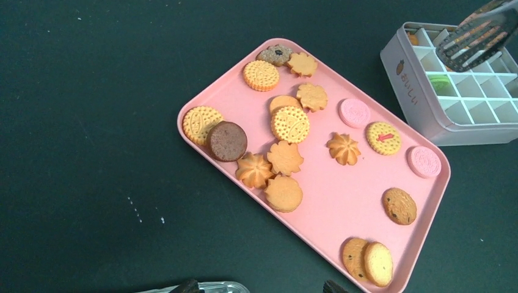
If a tool must reach the pale pink cookie at pixel (423, 159) from the side facing the dark brown cookie at pixel (227, 141), is that right or left, from the camera's view?

left

Reading the objects left to right like words in a sentence, does the dark brown cookie at pixel (227, 141) come after or before the pale pink cookie at pixel (423, 159)?

before

